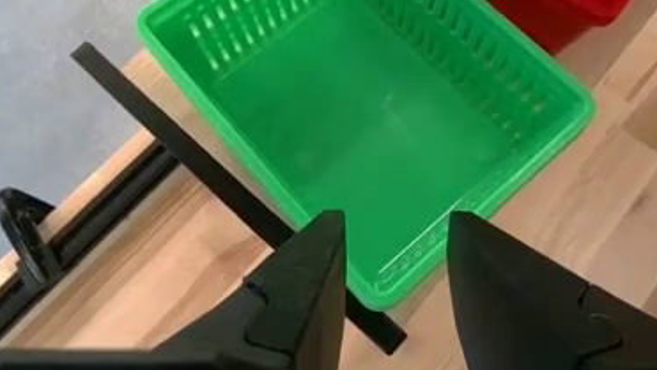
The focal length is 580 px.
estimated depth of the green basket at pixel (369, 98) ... 285 millimeters
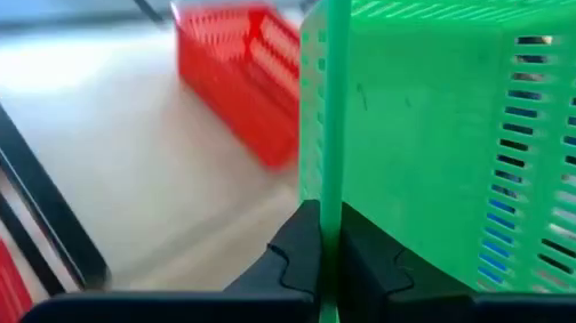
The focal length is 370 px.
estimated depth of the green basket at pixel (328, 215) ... 87 millimeters
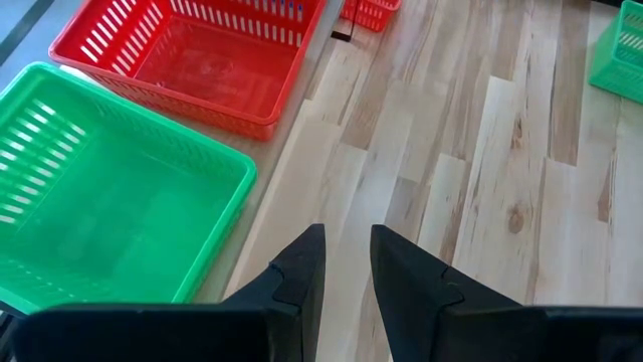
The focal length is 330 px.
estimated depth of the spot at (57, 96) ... 208 millimeters
